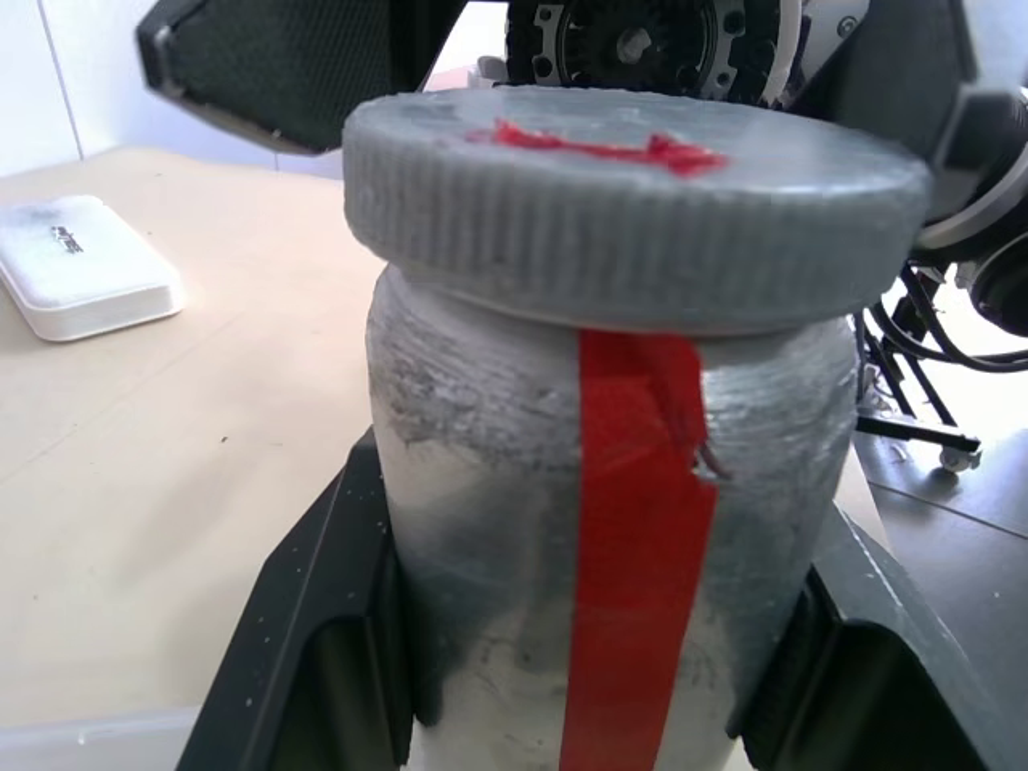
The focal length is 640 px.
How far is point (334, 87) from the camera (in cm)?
8.6
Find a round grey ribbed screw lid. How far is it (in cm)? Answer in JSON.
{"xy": [636, 201], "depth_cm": 4.9}
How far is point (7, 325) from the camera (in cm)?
34.9
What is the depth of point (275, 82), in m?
0.08
